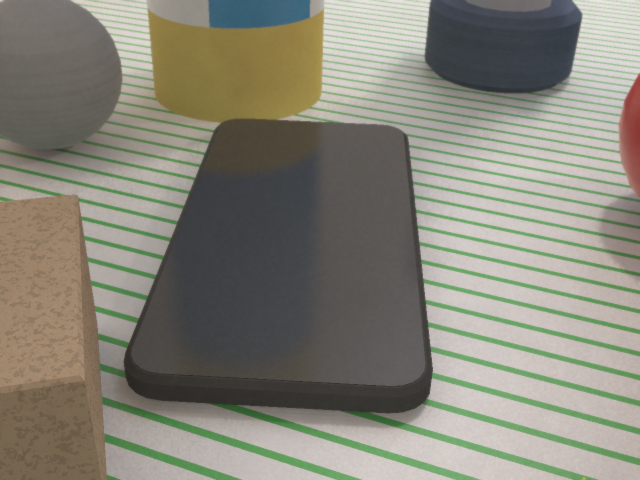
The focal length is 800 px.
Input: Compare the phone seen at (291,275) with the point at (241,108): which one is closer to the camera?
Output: phone seen at (291,275)
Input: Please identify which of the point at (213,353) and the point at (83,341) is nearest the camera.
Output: point at (83,341)
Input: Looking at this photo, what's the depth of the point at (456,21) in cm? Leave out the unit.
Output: 36.2
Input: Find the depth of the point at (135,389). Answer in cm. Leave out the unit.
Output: 19.1
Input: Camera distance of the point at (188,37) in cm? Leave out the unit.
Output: 31.8
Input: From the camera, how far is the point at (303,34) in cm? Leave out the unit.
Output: 32.8
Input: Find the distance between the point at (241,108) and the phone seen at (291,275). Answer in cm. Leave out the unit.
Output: 12.7
